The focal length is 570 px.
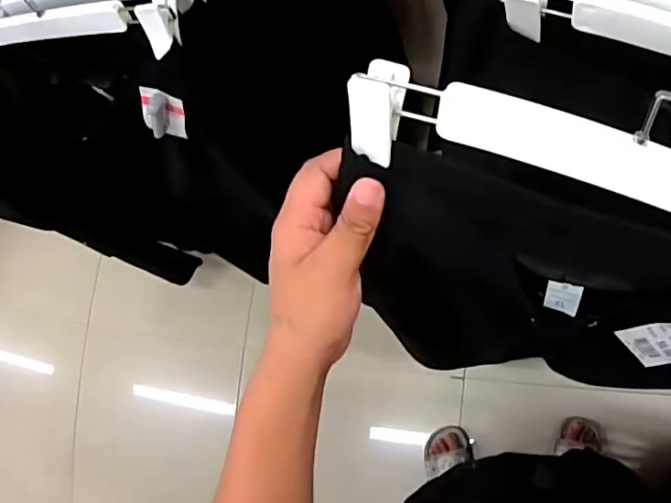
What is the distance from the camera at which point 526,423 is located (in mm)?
1242

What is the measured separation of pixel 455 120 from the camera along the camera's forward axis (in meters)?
0.277

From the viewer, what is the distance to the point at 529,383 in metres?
1.264

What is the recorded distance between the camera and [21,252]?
1617 mm

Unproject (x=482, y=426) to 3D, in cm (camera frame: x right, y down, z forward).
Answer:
(34.6, 42.5, 128.5)

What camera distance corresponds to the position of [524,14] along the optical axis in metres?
0.338

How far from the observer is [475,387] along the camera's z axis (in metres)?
1.315

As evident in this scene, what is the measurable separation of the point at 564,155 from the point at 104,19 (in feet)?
1.249

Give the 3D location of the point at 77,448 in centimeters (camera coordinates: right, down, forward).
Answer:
(-87.4, 58.6, 161.0)

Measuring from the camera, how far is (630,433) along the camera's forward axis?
1.139 metres

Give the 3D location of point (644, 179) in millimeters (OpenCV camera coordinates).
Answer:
(147, -38, 244)

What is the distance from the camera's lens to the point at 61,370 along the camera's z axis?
5.323 feet

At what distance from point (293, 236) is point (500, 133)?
129 mm

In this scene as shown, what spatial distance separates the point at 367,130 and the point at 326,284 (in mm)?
87

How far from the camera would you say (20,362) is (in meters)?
1.659
